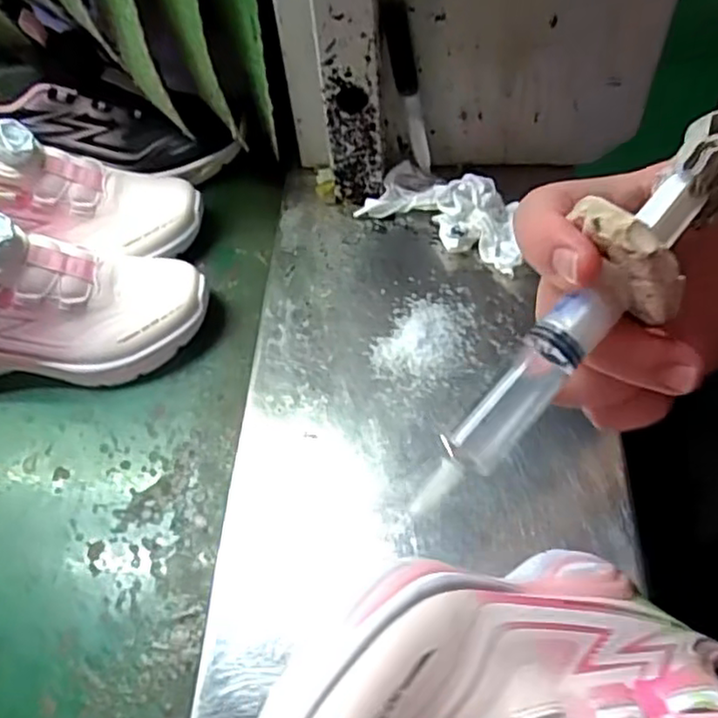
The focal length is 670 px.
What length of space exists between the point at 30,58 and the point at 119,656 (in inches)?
17.52

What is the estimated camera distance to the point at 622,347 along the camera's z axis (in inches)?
7.64

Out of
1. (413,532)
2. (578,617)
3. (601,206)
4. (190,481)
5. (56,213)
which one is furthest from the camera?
(56,213)

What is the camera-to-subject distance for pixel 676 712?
0.699ft

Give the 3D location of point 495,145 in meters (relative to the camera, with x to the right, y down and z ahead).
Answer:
(0.107, -0.169, 0.522)

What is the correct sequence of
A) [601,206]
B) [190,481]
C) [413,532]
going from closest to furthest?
[601,206], [413,532], [190,481]

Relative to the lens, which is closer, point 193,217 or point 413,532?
point 413,532

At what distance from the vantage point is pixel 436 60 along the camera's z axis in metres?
0.466

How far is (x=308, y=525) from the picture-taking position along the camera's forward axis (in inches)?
15.36

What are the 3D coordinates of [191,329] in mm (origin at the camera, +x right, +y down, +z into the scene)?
(-119, -21, 483)

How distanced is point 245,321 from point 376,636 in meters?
0.344

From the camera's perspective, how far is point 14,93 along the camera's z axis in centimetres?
53.2

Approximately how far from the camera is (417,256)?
1.635 ft

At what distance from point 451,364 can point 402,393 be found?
0.130 ft

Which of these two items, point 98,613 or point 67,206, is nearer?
point 98,613

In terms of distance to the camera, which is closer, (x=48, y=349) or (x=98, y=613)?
(x=98, y=613)

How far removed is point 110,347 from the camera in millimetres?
469

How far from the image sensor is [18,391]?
489 mm

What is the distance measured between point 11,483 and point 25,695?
0.437 ft

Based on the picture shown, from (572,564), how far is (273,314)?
0.875 feet

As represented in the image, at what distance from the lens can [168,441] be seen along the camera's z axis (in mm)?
461

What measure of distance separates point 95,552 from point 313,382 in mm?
170

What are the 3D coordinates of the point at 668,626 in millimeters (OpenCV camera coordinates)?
(124, 106, 269)
